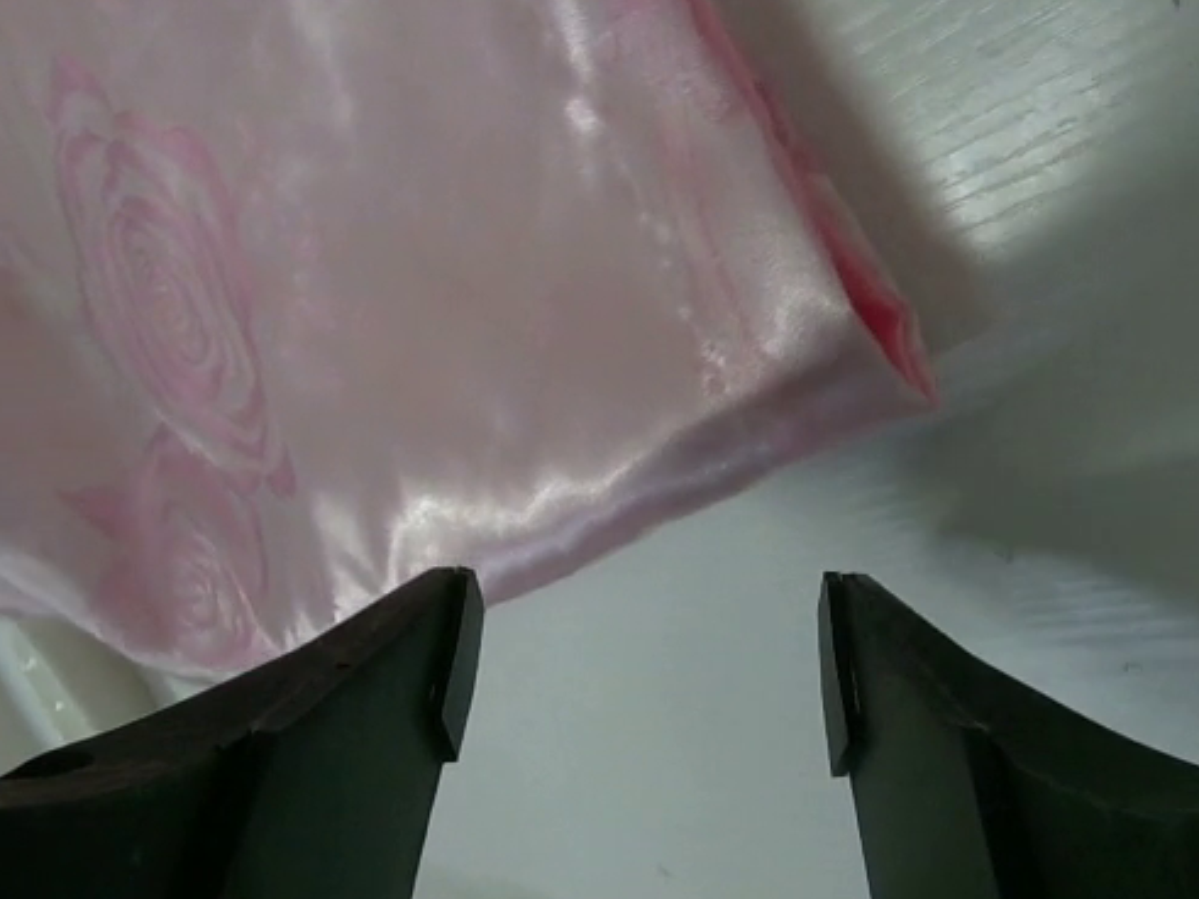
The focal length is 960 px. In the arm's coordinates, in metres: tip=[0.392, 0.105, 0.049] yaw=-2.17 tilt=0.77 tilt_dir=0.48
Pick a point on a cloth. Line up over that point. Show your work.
Cloth: at (350, 243)
Where the gripper would land: (758, 515)
Error right in the picture: about -0.107 m
Error up in the picture: about 0.029 m
Picture right, in the arm's axes = (cos(yaw), sin(yaw)) = (cos(-2.17), sin(-2.17)) = (-0.564, -0.826)
Picture up, in the arm's axes = (-sin(yaw), cos(yaw)) = (0.826, -0.564)
Move = error right * picture right + error up * picture up = -0.107 * (-0.564, -0.826) + 0.029 * (0.826, -0.564) = (0.084, 0.072) m
Target = tip + move = (0.392, 0.105) + (0.084, 0.072) = (0.476, 0.177) m
Distance to move = sqrt(0.084^2 + 0.072^2) = 0.111 m
Lined up before the move (within 0.02 m)? 0.111 >= 0.02, so no
